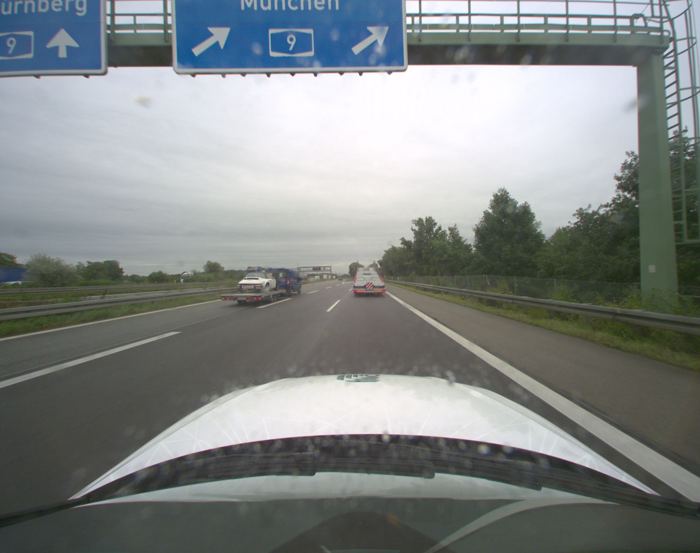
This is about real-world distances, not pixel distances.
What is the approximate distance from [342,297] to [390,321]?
35.1 ft

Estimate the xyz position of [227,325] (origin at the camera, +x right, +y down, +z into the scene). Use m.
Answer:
(-3.97, 1.56, 8.18)

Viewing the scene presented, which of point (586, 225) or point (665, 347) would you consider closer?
point (665, 347)

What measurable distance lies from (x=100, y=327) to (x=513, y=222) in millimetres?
34707

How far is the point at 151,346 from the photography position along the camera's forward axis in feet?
18.7

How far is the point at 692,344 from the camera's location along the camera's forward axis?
486cm

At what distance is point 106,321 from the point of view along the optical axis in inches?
353

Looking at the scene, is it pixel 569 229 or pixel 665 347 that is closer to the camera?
pixel 665 347

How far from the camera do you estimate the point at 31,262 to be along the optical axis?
23.5m

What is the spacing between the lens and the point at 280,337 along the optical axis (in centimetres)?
662

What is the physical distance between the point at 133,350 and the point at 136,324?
374cm

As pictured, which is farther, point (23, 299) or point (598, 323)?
point (23, 299)

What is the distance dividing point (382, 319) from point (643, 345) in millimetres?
6182

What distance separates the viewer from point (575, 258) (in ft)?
53.1

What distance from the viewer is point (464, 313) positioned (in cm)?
1029

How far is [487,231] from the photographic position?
3049 centimetres

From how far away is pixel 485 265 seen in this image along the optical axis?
93.9 feet

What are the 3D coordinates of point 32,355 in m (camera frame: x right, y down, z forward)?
(-6.41, 1.58, 5.21)

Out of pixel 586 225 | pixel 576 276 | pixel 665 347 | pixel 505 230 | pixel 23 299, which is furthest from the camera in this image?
pixel 505 230

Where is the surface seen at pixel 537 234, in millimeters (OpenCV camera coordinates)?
(20464, -4505, 29326)

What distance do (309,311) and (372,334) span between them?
17.1 feet

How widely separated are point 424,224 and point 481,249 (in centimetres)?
1173

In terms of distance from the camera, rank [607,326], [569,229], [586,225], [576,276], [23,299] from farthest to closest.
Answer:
[569,229] → [586,225] → [576,276] → [23,299] → [607,326]
